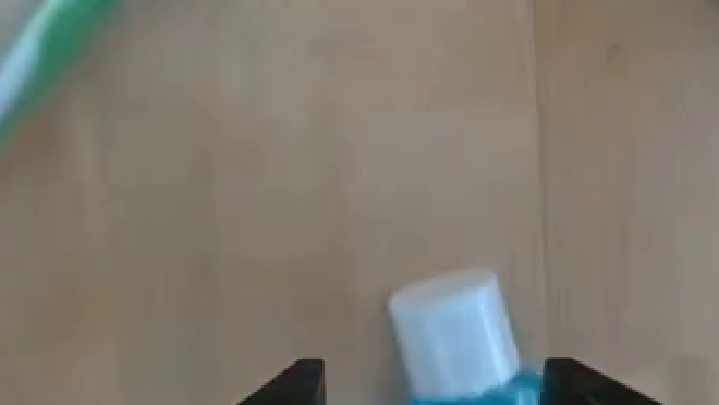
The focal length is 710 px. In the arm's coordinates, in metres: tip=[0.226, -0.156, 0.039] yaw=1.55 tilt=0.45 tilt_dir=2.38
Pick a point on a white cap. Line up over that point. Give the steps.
White cap: pixel (452, 325)
Going straight down, the gripper lands at: (352, 345)
Offset right in the picture ≈ 0.016 m
Offset up in the picture ≈ 0.005 m
Picture right, in the arm's axes = (cos(yaw), sin(yaw)) = (cos(1.55), sin(1.55)) = (0.021, 1.000)
Picture up, in the arm's axes = (-sin(yaw), cos(yaw)) = (-1.000, 0.021)
Move = offset right × picture right + offset up × picture up = 0.016 × (0.021, 1.000) + 0.005 × (-1.000, 0.021) = (-0.005, 0.016) m
Target = tip + move = (0.226, -0.156) + (-0.005, 0.016) = (0.221, -0.140) m
Length of the move = √((-0.005)² + 0.016²) = 0.017 m
Lined up to begin with (within 0.02 m)? 0.017 < 0.02, so yes
